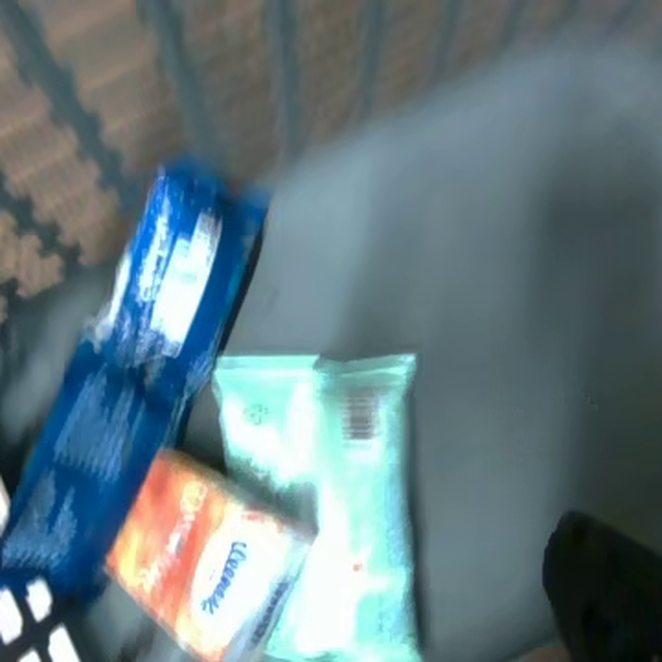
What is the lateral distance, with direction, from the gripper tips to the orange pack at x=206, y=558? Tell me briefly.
That's 1.8 cm left.
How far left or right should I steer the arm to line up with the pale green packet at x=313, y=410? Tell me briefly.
That's 2.3 cm right.
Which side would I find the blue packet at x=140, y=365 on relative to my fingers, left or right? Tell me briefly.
My answer: left.
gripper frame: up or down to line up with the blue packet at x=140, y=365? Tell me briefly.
Shift down.
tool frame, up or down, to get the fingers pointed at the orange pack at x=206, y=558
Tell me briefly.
Shift down.
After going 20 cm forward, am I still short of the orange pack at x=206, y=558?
no
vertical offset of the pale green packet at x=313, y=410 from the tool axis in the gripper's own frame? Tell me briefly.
Move 6.6 cm down.
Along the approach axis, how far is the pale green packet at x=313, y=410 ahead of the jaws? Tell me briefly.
13.7 cm from the fingertips.
